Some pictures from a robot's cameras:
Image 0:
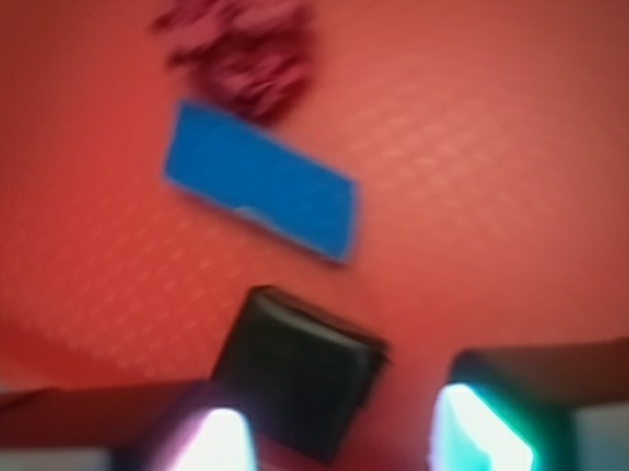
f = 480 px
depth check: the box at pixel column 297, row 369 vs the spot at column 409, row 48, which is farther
The spot at column 409, row 48.
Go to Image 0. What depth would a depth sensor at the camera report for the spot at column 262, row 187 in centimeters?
14.7 centimetres.
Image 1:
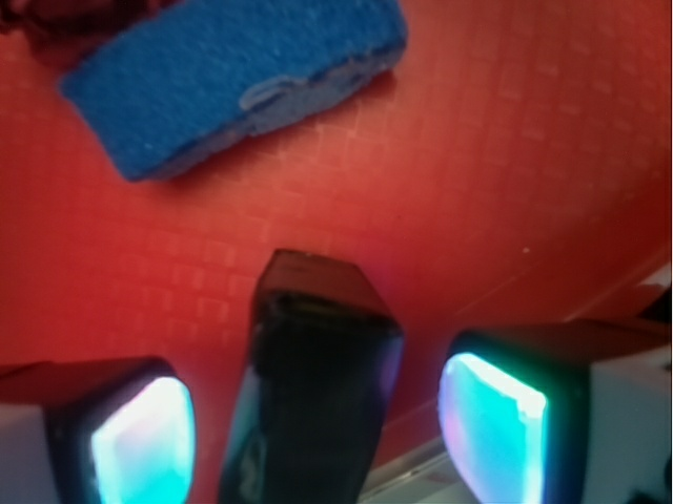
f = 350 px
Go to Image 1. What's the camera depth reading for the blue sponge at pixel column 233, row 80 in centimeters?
6.6 centimetres.
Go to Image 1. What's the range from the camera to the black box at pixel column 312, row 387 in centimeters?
5.1 centimetres.
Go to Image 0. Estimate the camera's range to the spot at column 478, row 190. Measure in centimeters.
15.6 centimetres.
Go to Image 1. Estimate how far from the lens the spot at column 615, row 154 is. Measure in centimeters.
8.2 centimetres.
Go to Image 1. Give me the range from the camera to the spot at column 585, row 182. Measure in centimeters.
8.4 centimetres.
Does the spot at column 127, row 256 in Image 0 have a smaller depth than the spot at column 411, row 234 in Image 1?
No.
